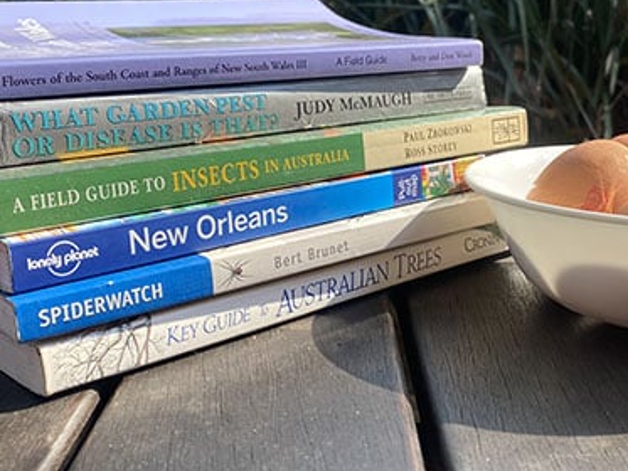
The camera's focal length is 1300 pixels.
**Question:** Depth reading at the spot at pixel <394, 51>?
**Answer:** approx. 59.8 cm

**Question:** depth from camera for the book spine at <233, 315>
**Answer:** approx. 52.1 cm

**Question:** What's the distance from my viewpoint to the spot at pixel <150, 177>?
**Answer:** approx. 50.1 cm

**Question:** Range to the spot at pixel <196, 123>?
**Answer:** approx. 52.5 cm

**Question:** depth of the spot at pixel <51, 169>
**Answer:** approx. 47.9 cm

